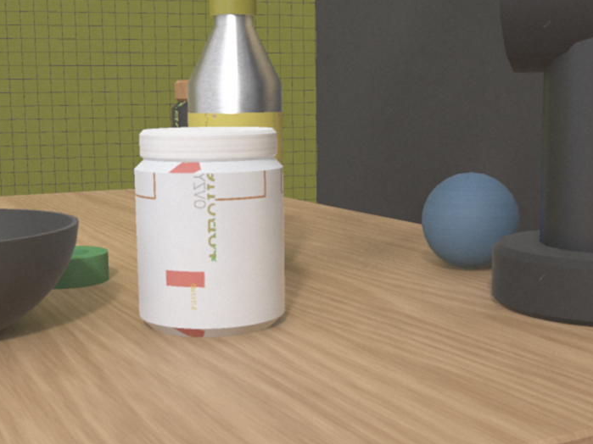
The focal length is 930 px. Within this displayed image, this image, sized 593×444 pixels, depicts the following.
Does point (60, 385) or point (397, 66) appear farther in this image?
point (397, 66)

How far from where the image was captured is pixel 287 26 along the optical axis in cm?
289.8

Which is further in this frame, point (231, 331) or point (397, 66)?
point (397, 66)

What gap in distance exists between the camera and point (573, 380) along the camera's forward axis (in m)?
0.394

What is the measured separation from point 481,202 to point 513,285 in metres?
0.115

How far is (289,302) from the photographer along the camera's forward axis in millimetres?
551

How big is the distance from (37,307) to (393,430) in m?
0.279

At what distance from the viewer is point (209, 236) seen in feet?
1.505

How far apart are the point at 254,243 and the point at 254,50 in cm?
17.1

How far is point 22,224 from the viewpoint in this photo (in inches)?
21.53

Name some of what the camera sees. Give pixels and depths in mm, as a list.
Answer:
- jar (209, 230): 458 mm
- ball (468, 219): 614 mm

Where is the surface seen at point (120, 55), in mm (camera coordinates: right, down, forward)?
(-523, -494, 2772)

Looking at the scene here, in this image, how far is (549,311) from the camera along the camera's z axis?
492 mm

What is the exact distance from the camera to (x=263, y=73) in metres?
0.588

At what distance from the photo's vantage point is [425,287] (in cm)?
58.7

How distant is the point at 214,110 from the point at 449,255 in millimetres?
186

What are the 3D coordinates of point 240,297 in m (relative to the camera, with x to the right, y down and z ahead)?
(-0.028, 0.038, 0.467)
